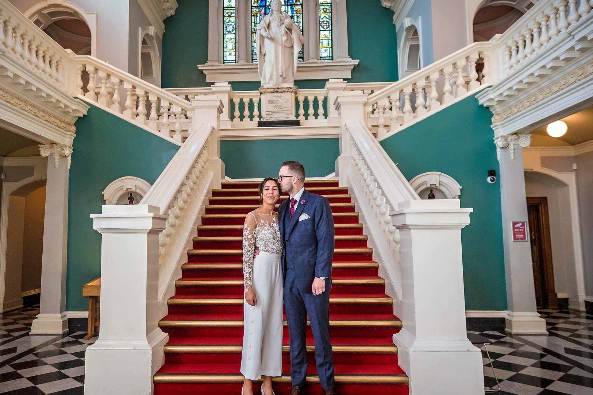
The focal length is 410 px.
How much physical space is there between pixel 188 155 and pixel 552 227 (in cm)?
843

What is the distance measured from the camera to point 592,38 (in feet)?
15.5

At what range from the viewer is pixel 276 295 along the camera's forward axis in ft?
9.50

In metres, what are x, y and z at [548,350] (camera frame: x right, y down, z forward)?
(3.38, 2.06, 5.79)

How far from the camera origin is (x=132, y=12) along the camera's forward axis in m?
9.19

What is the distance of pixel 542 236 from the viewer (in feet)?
31.5

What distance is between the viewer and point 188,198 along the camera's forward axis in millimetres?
4908

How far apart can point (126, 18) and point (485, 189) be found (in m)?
8.22

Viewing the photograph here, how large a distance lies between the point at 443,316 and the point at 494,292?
4563 millimetres

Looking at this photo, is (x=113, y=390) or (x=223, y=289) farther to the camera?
(x=223, y=289)

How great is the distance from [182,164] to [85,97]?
11.5ft

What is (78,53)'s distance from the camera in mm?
12867

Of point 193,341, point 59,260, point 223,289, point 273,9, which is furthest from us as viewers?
point 273,9

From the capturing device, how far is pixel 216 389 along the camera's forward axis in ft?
10.3

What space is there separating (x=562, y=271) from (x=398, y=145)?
17.6ft

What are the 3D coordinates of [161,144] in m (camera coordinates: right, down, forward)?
(-2.35, -0.91, 6.96)

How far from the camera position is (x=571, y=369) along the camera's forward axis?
16.4ft

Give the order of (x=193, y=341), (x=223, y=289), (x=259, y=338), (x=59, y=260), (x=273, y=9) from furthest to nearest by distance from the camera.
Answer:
(x=273, y=9), (x=59, y=260), (x=223, y=289), (x=193, y=341), (x=259, y=338)

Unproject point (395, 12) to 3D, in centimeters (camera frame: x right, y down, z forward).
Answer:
(283, -534, 1197)

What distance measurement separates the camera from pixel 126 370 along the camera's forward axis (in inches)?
121

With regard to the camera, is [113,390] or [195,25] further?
[195,25]

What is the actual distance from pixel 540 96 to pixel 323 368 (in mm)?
5256
